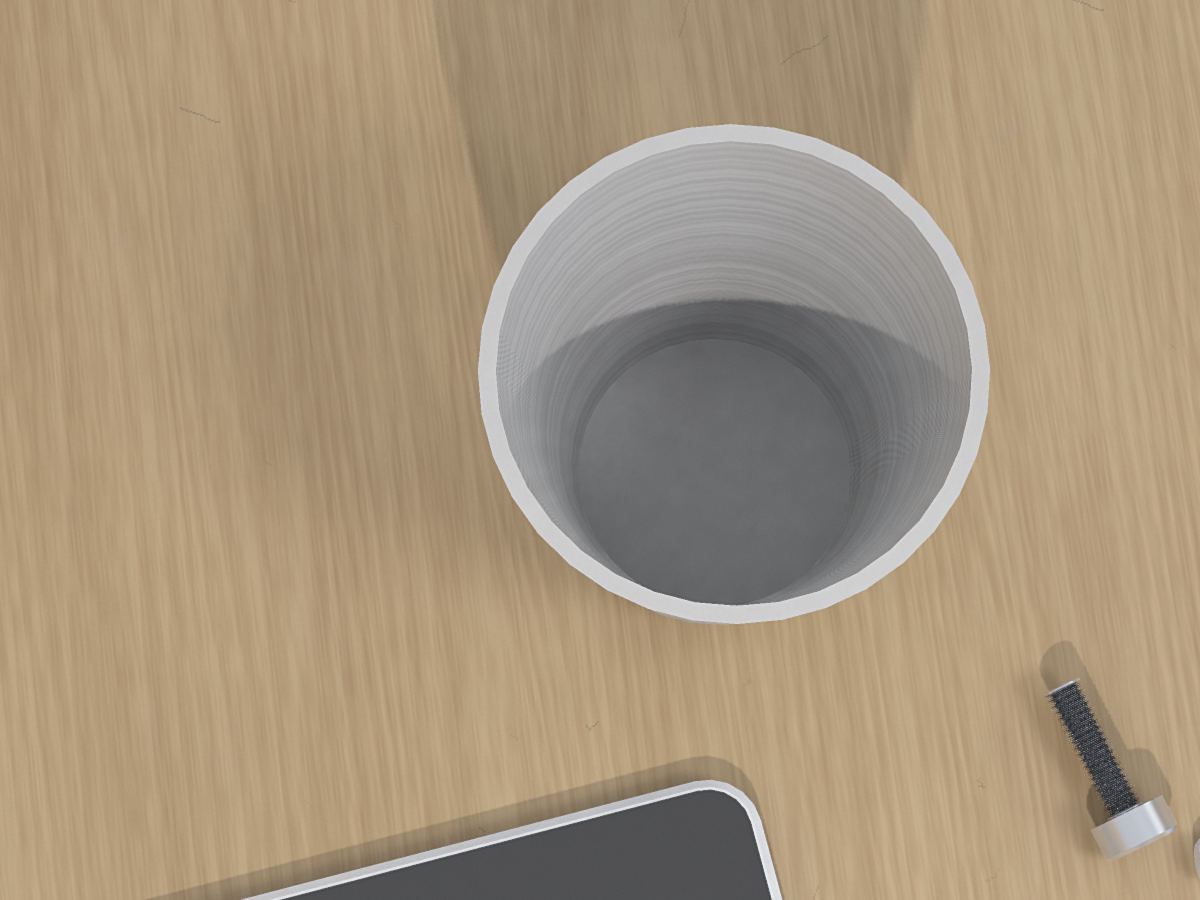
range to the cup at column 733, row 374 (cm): 58
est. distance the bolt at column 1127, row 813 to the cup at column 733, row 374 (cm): 11
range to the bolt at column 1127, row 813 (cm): 56
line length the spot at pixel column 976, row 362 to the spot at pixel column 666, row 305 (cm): 9
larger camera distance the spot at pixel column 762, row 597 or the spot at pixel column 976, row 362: spot at pixel column 762, row 597
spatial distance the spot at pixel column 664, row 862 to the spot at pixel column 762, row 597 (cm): 6
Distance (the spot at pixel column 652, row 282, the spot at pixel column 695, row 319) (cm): 3
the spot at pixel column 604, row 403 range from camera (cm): 58
